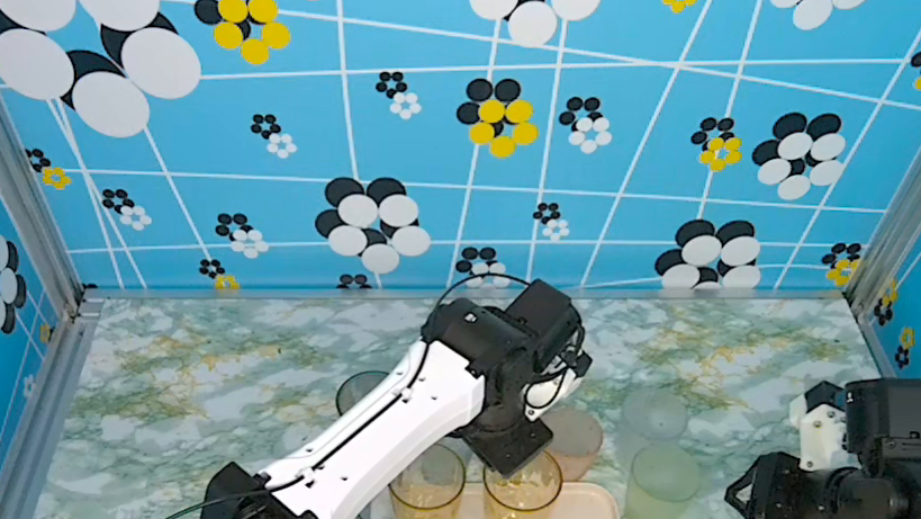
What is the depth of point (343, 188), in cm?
113.4
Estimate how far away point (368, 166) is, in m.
1.116
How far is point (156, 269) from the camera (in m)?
1.250
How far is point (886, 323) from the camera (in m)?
1.217
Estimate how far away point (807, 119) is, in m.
1.048
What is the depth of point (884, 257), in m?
1.190
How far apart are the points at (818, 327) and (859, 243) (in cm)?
13.7
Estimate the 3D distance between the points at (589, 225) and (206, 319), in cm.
57.1
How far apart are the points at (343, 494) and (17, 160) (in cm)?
77.6
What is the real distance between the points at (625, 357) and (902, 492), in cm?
57.9
